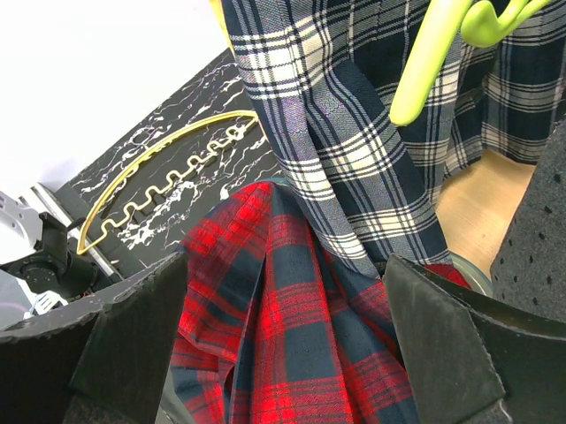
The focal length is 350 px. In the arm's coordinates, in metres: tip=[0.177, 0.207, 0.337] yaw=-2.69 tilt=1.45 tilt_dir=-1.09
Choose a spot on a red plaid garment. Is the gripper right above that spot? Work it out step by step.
Red plaid garment: at (292, 345)
Going straight down, the gripper lands at: (330, 341)
Gap right in the image ≈ -0.032 m
Gap up in the image ≈ 0.000 m
Image right, in the arm's axes = (cos(yaw), sin(yaw)) = (cos(-2.69), sin(-2.69)) = (-0.900, -0.436)
Image up, in the arm's axes = (-sin(yaw), cos(yaw)) = (0.436, -0.900)
Move = gap right × image right + gap up × image up = -0.032 × (-0.900, -0.436) + 0.000 × (0.436, -0.900) = (0.029, 0.014) m
Target = tip + move = (0.177, 0.207) + (0.029, 0.014) = (0.206, 0.221) m
Distance to move = √(0.029² + 0.014²) = 0.032 m
Lined up (within 0.02 m)? 0.032 ≥ 0.02, so no
